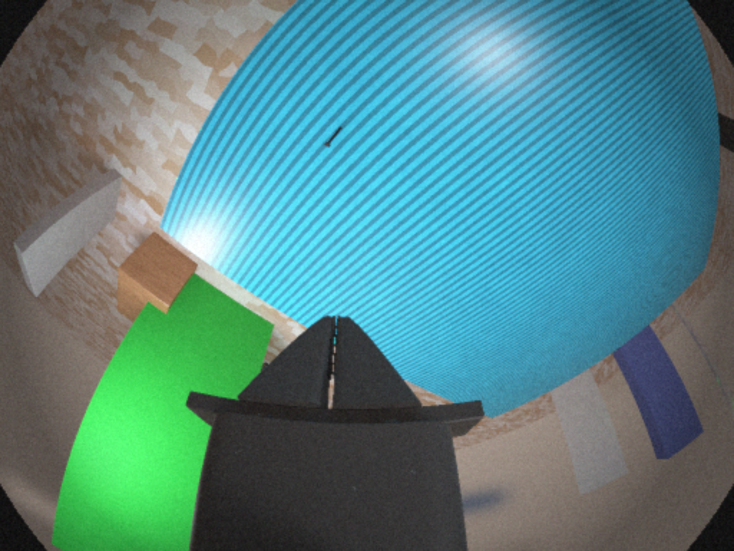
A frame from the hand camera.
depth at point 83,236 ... 751 mm
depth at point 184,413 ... 818 mm
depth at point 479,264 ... 400 mm
